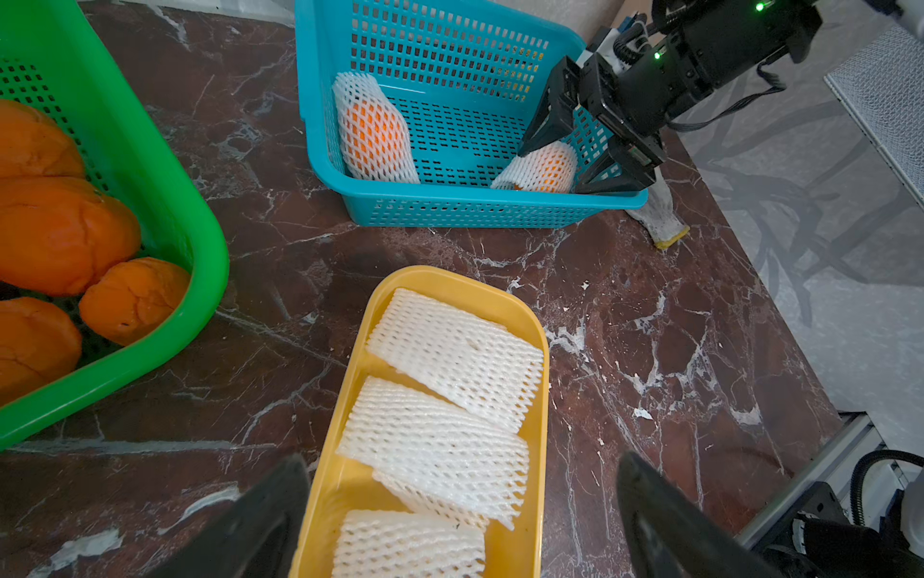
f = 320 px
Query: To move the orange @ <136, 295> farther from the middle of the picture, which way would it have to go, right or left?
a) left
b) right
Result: a
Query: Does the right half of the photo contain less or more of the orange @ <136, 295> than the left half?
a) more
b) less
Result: b
